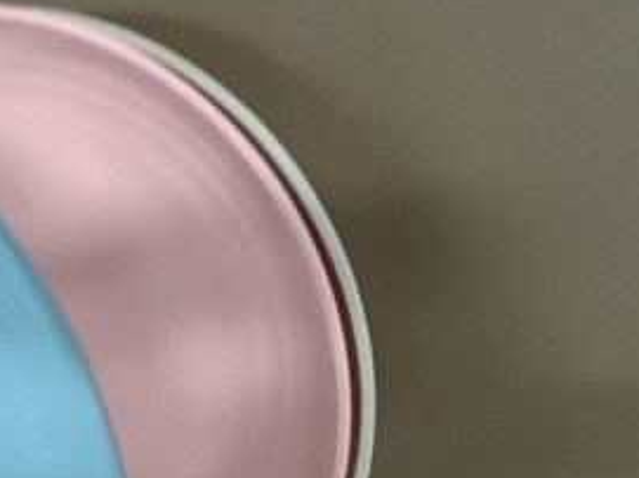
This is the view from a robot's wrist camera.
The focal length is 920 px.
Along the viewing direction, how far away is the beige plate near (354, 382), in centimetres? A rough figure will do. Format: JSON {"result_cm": 22}
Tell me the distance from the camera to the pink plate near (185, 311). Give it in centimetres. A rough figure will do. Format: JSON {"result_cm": 23}
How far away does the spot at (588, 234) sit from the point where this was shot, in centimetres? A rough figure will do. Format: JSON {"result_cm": 23}
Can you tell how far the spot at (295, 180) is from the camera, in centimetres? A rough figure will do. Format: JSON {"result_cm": 22}
